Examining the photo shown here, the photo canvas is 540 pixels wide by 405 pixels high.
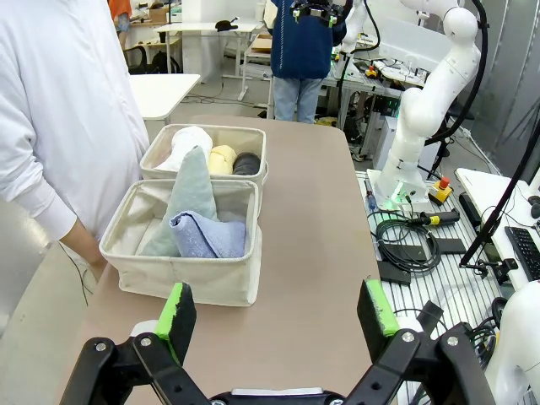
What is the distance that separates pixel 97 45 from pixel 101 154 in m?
0.256

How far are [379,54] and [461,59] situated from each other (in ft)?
5.625

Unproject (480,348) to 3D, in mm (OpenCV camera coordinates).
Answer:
(555, 372, 602)

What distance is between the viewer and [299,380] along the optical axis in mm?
458

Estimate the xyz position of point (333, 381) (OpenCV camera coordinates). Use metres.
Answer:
(0.111, 0.301, 0.457)

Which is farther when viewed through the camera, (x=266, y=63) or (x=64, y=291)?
(x=266, y=63)

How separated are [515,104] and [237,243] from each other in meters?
3.368

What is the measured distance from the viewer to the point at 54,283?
1442 millimetres

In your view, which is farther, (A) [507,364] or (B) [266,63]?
(B) [266,63]

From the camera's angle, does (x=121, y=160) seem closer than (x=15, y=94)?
No

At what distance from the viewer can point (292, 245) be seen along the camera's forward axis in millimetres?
685

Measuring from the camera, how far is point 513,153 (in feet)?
8.102

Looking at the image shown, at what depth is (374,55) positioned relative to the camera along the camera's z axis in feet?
7.789

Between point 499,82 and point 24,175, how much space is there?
390.8 cm

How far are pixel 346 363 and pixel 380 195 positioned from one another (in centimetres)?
71.5

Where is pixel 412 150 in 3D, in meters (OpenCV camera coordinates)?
(0.477, -0.184, 0.932)

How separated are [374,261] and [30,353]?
5.436ft

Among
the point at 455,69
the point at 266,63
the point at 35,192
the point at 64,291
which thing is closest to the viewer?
the point at 35,192

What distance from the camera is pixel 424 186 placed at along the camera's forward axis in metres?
1.028

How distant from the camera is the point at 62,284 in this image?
145.2cm

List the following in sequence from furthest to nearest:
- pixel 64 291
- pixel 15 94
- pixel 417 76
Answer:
1. pixel 417 76
2. pixel 64 291
3. pixel 15 94

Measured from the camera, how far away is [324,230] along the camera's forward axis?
727 mm

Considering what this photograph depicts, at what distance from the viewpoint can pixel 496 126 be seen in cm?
270.9
